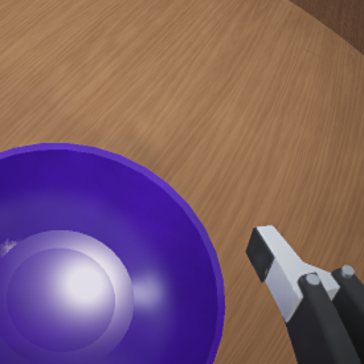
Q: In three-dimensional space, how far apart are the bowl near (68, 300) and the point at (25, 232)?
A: 0.04 metres
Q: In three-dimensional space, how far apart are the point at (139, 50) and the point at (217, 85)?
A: 0.06 metres
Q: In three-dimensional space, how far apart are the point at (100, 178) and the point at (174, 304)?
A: 0.06 metres
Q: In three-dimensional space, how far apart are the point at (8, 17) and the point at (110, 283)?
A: 0.19 metres
